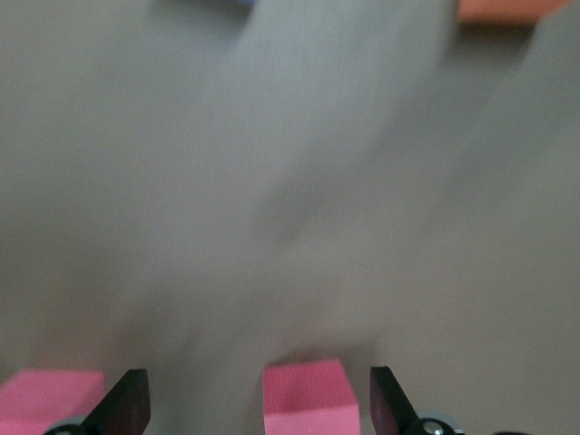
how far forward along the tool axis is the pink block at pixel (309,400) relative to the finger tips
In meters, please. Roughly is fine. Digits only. 0.07
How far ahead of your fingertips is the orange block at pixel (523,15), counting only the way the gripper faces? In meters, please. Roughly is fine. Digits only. 0.11
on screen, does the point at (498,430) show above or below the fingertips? below
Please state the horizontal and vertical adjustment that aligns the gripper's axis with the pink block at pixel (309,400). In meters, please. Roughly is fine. right 0.03, down 0.05
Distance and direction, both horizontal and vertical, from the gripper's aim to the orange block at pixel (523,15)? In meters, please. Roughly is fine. right 0.17, up 0.20
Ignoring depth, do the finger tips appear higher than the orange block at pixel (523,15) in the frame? no
